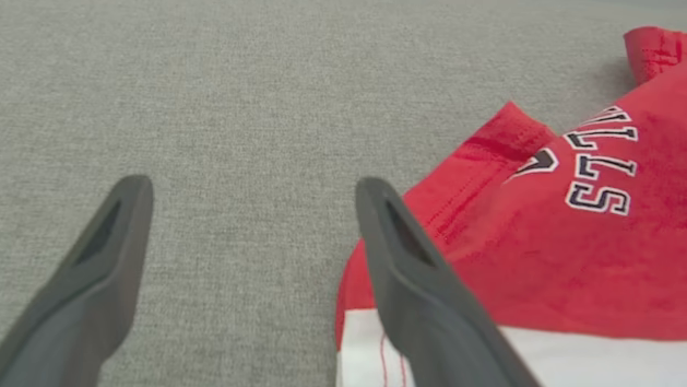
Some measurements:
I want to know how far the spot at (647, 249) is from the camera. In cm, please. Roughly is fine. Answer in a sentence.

In camera coordinates, the spot at (647, 249) has a depth of 20cm.

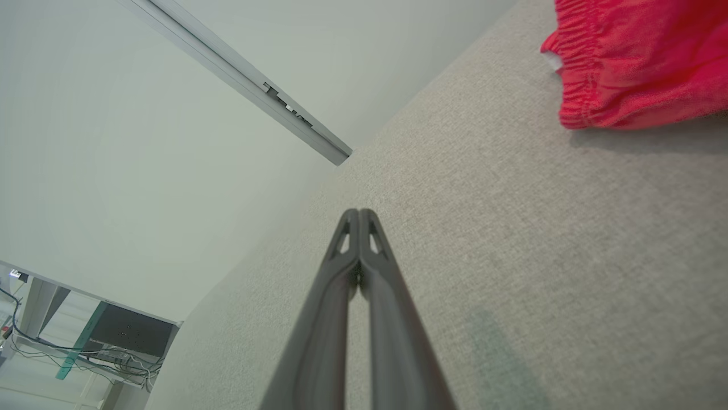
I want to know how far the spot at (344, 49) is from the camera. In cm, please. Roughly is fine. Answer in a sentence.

In camera coordinates, the spot at (344, 49) has a depth of 58cm.

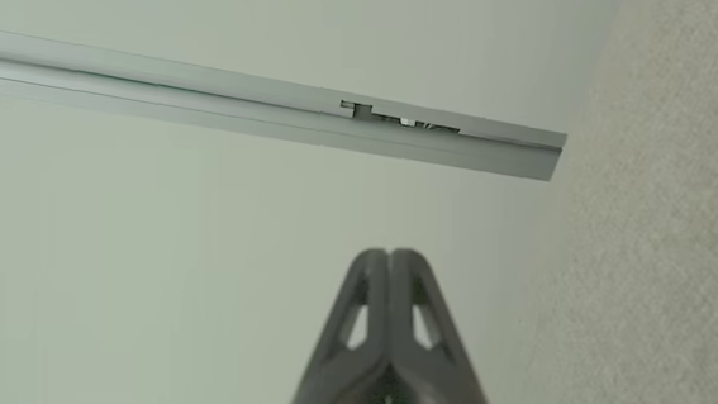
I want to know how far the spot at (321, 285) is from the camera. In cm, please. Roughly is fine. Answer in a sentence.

In camera coordinates, the spot at (321, 285) has a depth of 83cm.

